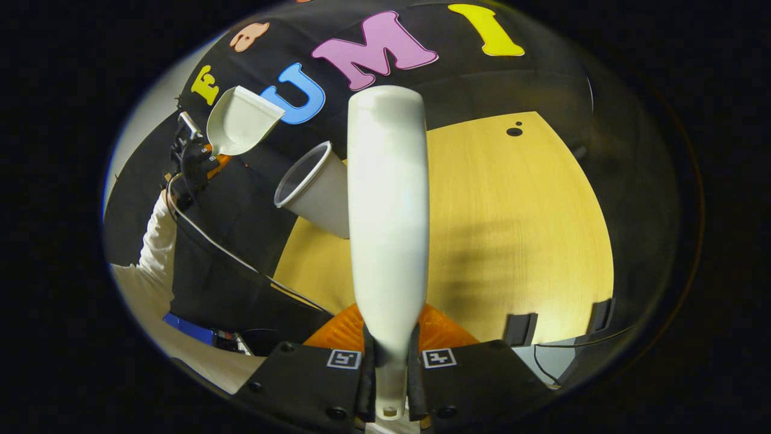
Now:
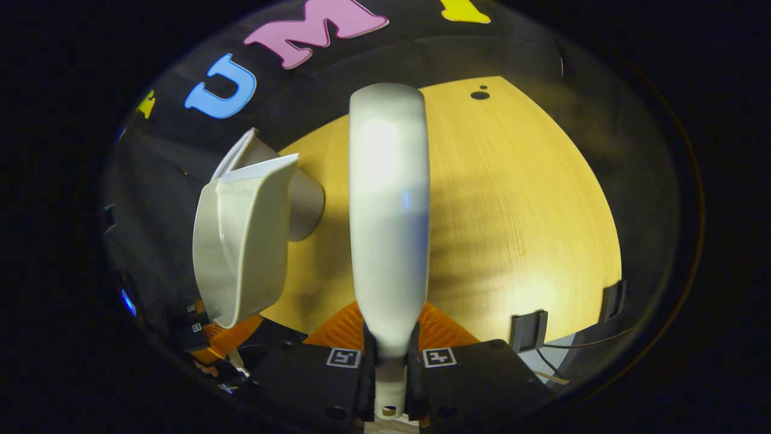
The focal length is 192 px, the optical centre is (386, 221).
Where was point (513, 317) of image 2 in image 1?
[508, 316]
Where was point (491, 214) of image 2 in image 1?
[504, 234]
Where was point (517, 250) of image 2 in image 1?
[520, 263]
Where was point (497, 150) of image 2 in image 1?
[519, 183]
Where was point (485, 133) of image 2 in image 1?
[512, 168]
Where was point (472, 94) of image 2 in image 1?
[508, 130]
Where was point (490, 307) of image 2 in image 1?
[488, 309]
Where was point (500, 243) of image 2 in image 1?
[507, 256]
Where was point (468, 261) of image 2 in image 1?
[481, 267]
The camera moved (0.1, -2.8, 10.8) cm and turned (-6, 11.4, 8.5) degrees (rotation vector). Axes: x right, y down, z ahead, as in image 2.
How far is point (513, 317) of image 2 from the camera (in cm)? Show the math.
In image 1: (508, 316)
Lens distortion: too large to triangulate
Estimated depth: about 20.9 cm
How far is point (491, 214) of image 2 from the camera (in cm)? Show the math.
In image 1: (504, 234)
Lens distortion: too large to triangulate
Estimated depth: about 28.7 cm
